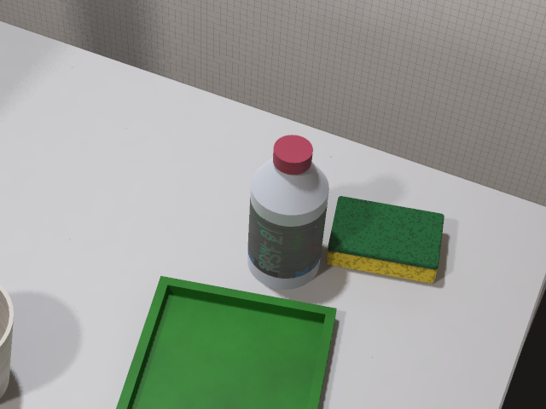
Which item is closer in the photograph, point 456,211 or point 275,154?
point 275,154

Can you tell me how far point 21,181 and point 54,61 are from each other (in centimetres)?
16.4

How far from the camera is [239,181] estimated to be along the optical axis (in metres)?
0.976

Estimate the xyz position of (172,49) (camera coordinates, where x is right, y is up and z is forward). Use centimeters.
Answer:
(-11.8, 18.2, 126.7)

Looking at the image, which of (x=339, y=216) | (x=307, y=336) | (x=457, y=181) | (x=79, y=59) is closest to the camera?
(x=307, y=336)

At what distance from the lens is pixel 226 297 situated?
87.5cm

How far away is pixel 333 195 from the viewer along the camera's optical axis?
3.184 feet

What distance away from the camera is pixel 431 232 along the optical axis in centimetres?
91.4

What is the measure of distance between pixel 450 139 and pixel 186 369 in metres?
0.478

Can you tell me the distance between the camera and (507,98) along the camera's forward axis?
1112 mm

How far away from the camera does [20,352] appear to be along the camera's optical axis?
0.844m

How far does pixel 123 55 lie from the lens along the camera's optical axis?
131.0 centimetres

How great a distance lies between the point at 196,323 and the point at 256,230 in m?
0.089

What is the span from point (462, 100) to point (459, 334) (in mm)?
344

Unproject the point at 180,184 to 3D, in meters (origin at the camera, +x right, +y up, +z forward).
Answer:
(-0.083, 0.018, 0.971)

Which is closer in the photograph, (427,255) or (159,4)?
(427,255)

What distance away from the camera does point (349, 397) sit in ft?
2.726
